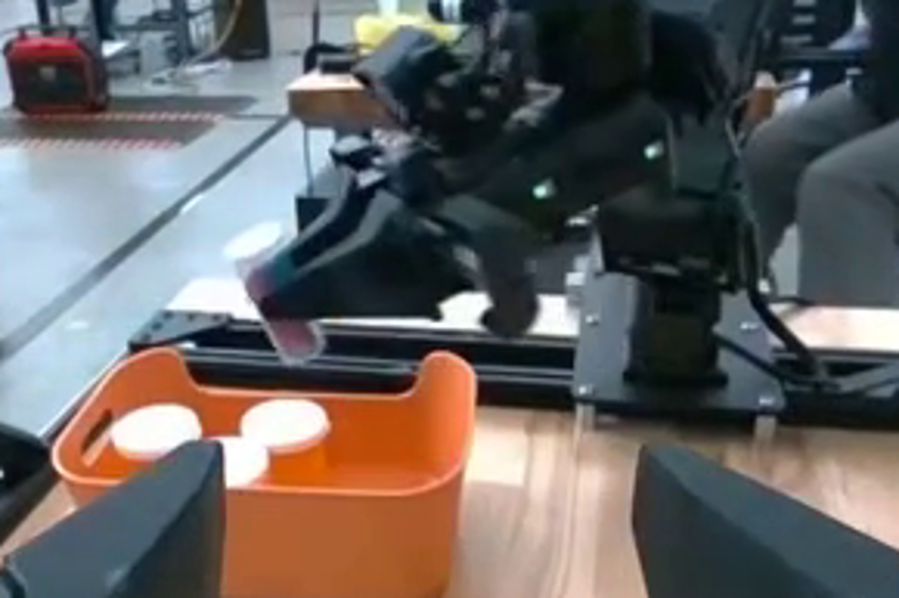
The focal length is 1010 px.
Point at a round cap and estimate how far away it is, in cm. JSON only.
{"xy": [153, 419], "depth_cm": 52.7}
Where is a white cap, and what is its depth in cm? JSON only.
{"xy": [249, 453], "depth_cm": 49.9}
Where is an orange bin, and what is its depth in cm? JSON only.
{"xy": [339, 543], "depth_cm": 45.8}
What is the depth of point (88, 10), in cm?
536.0
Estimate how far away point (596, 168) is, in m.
0.41
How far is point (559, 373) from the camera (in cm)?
65.2
